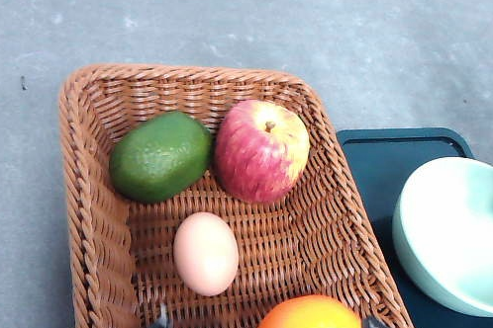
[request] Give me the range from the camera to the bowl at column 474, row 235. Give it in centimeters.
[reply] 41.5
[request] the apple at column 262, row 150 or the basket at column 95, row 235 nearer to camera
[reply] basket
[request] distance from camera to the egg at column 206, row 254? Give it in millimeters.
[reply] 295
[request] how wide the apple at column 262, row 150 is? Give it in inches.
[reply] 2.7
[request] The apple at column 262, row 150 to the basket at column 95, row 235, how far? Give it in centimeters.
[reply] 12.3
